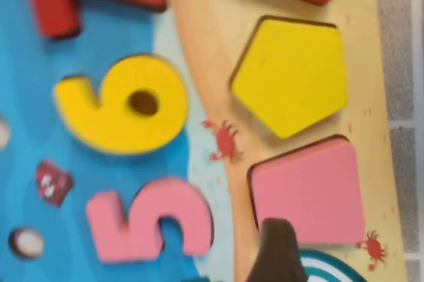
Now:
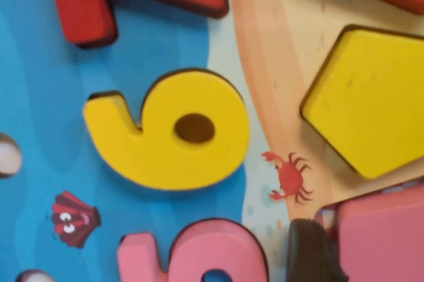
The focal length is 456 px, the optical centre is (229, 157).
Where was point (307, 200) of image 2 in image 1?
[239, 160]
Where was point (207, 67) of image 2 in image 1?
[152, 52]
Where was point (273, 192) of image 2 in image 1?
[212, 154]
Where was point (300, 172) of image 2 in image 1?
[232, 136]
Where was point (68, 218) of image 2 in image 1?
[48, 182]
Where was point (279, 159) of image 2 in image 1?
[215, 126]
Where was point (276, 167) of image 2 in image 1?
[213, 133]
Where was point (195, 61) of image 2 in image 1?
[142, 48]
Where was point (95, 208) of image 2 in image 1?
[69, 173]
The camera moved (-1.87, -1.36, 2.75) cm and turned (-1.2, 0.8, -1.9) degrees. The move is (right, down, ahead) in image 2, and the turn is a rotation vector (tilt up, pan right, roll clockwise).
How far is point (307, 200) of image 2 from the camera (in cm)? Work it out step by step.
Same point in image 1: (239, 160)
Lens distortion: small
With the camera's turn undone = (239, 160) rotated by (1.2, -0.8, 1.9) degrees = (233, 151)
Shift in x = 233 - 307 = -74 px
Pixels from centre = 233 - 229 = 4 px
Depth = (focal length * move right - pixels from centre * move ahead) / shift = (456 * (-1.87) - 4 * 2.75) / (-74) = (-852.72 - 11) / (-74) = -863.72 / (-74) = 11.7 cm
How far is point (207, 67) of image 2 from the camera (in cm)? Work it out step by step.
Same point in image 1: (152, 52)
Lens distortion: small
With the camera's turn undone = (152, 52) rotated by (1.2, -0.8, 1.9) degrees = (149, 39)
Shift in x = 149 - 207 = -58 px
Pixels from centre = 149 - 229 = -80 px
Depth = (focal length * move right - pixels from centre * move ahead) / shift = (456 * (-1.87) - (-80) * 2.75) / (-58) = (-852.72 - (-220)) / (-58) = -632.72 / (-58) = 10.9 cm
